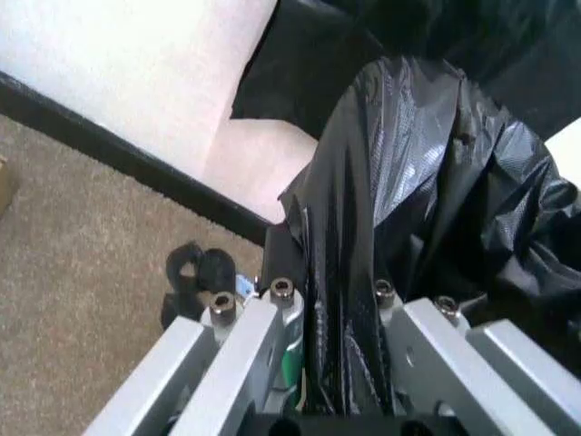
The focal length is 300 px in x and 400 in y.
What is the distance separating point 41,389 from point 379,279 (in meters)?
0.374

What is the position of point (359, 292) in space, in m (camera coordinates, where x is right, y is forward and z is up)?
(0.023, 0.094, -0.017)

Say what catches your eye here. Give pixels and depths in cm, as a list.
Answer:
- garbage bag (363, 228): 10.3 cm

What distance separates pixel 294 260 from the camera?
0.109m

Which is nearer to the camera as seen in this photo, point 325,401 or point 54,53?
point 325,401

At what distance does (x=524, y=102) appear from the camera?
0.987 feet

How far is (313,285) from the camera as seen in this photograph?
103mm

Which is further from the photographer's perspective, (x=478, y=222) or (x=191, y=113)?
(x=191, y=113)

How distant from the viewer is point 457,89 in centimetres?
16.4

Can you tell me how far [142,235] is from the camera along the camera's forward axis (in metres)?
0.423

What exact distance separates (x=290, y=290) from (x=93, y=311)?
363mm

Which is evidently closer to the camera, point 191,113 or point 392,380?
point 392,380

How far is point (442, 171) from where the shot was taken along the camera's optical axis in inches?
6.71

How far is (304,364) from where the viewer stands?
9.8 centimetres

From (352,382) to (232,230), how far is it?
1.430ft

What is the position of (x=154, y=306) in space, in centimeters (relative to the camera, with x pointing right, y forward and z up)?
(-18.4, 40.0, -8.9)

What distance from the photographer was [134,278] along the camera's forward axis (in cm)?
39.8

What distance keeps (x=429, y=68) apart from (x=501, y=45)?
17.6 cm
